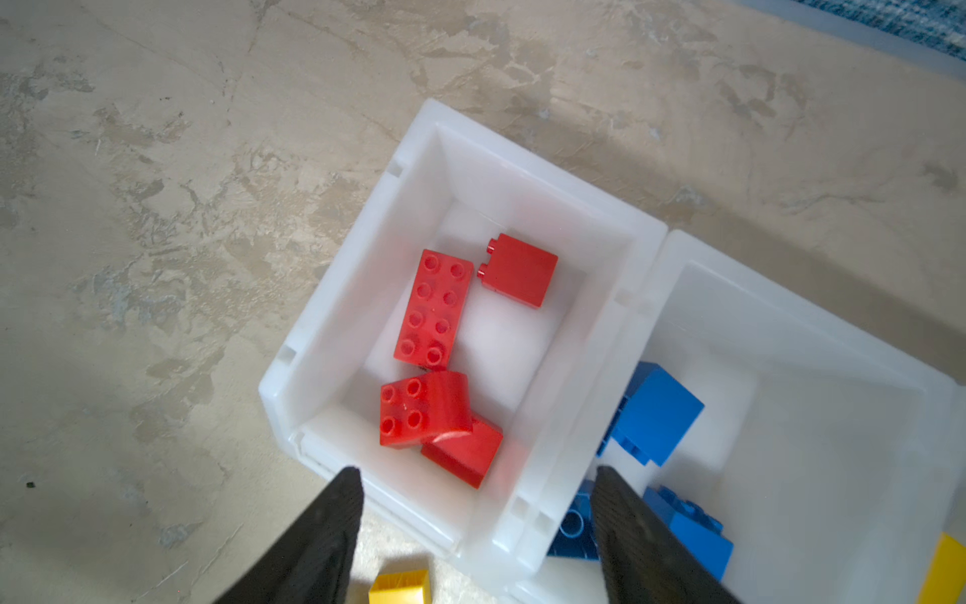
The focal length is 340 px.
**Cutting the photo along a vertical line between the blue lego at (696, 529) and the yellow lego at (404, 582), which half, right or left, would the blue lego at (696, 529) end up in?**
right

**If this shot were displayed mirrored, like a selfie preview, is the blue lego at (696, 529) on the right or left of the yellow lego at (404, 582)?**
left

